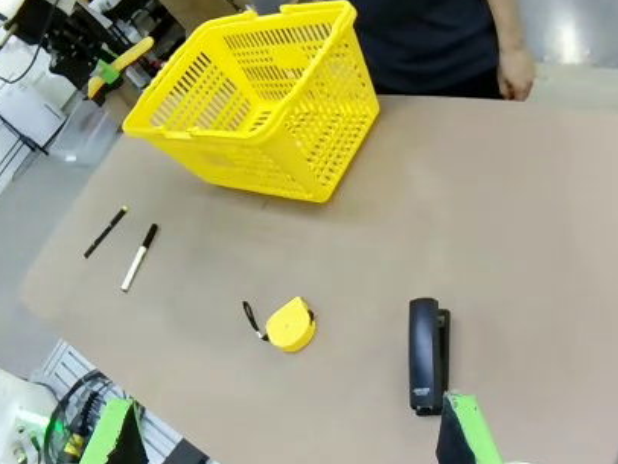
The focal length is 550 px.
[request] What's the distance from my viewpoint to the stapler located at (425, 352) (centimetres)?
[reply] Estimated at 53.3 cm.
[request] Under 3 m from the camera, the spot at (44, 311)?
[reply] yes
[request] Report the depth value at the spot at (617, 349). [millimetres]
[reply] About 476 mm from the camera.
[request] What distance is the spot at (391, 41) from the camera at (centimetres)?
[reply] 101.0 cm, roughly.
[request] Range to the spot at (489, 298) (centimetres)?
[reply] The depth is 58.1 cm.
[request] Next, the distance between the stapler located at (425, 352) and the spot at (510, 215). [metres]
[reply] I'd say 0.207 m.
